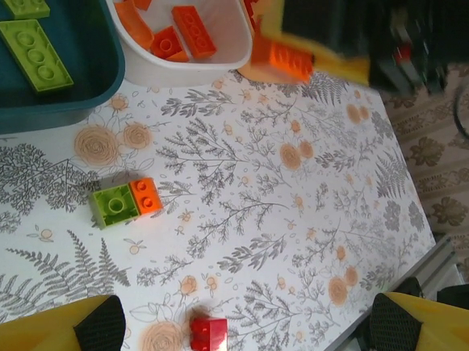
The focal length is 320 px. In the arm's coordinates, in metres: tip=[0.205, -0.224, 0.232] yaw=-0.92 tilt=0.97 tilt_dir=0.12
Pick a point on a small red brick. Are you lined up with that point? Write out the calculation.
Small red brick: pixel (209, 336)
Spot straight below the gripper: (90, 308)
Gap right in the picture ≈ 0.098 m
Gap up in the picture ≈ -0.025 m
Picture right, in the arm's axes = (cos(yaw), sin(yaw)) = (cos(-0.92), sin(-0.92)) = (0.606, -0.796)
Picture up, in the arm's axes = (-sin(yaw), cos(yaw)) = (0.796, 0.606)
Move = gap right × picture right + gap up × picture up = 0.098 × (0.606, -0.796) + (-0.025) × (0.796, 0.606) = (0.039, -0.093) m
Goal = tip + move = (0.205, -0.224) + (0.039, -0.093) = (0.244, -0.317) m
Length of the move = √(0.039² + (-0.093)²) = 0.101 m
Lined up (within 0.02 m)? 0.101 ≥ 0.02, so no
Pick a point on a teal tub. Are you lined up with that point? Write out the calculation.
Teal tub: pixel (60, 105)
Spot straight below the gripper: (90, 308)
Gap right in the picture ≈ -0.053 m
Gap up in the picture ≈ 0.136 m
Picture right, in the arm's axes = (cos(yaw), sin(yaw)) = (cos(-0.92), sin(-0.92)) = (0.606, -0.796)
Picture up, in the arm's axes = (-sin(yaw), cos(yaw)) = (0.796, 0.606)
Move = gap right × picture right + gap up × picture up = -0.053 × (0.606, -0.796) + 0.136 × (0.796, 0.606) = (0.076, 0.125) m
Goal = tip + move = (0.205, -0.224) + (0.076, 0.125) = (0.281, -0.099) m
Length of the move = √(0.076² + 0.125²) = 0.146 m
Lined up (within 0.02 m)? 0.146 ≥ 0.02, so no
